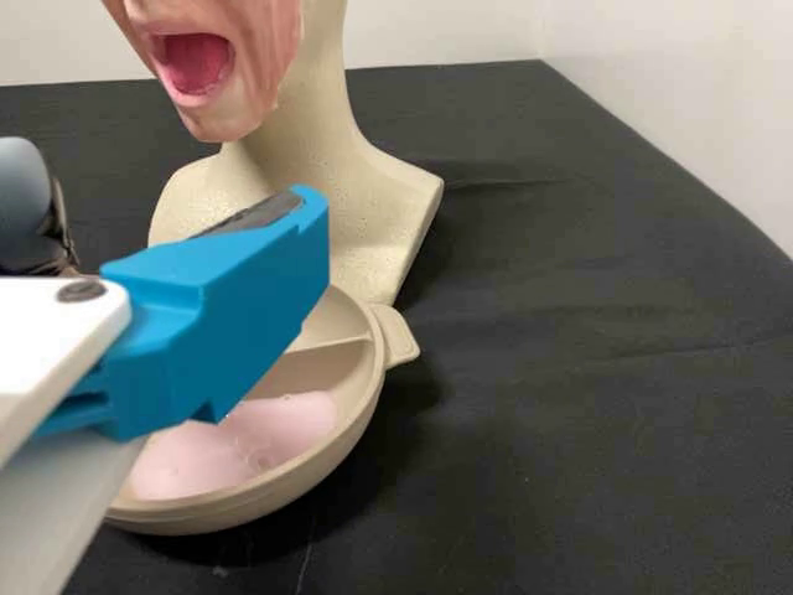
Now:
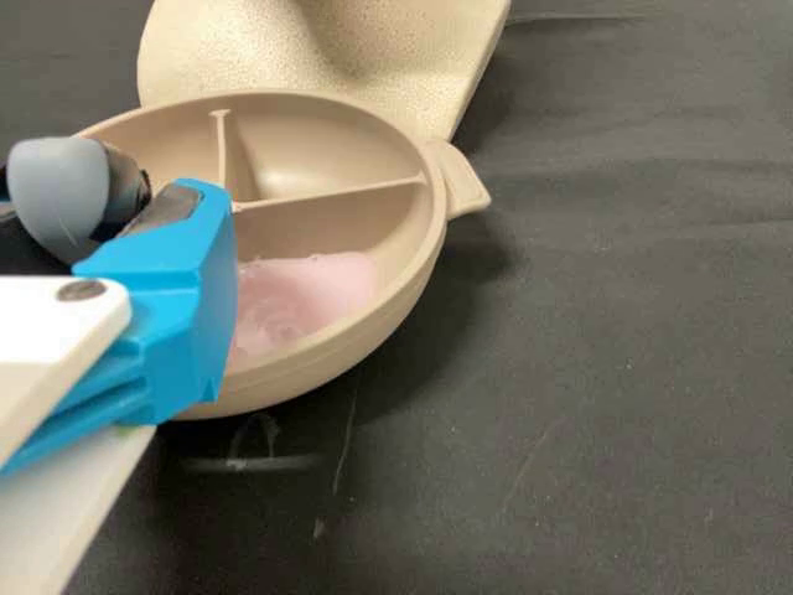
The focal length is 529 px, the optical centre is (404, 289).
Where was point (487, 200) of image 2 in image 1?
[417, 352]
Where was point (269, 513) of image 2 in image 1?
out of view
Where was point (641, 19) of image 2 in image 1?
[555, 182]
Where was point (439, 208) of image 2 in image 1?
[379, 361]
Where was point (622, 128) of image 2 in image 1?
[533, 278]
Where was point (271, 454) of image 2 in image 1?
[249, 564]
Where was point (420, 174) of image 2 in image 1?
[367, 332]
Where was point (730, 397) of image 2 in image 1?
[598, 503]
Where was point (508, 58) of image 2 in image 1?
[447, 219]
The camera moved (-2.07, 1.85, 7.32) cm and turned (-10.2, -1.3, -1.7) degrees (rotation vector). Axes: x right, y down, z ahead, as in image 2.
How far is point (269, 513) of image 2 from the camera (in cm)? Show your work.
In image 1: out of view, so can't triangulate
Estimated depth ~ 16.9 cm
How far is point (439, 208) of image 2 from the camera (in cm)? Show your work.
In image 1: (379, 361)
Lens distortion: small
With the camera's turn undone = (379, 361) rotated by (10.2, 1.3, 1.7) degrees = (390, 266)
Shift in y = 266 - 208 = 58 px
Pixels from centre = 266 - 289 = -23 px
Depth = (focal length * move down - pixels from centre * move ahead) / shift = (529 * 1.85 - (-23) * 7.32) / 58 = (978.65 - (-168.36)) / 58 = 1147.01 / 58 = 19.8 cm
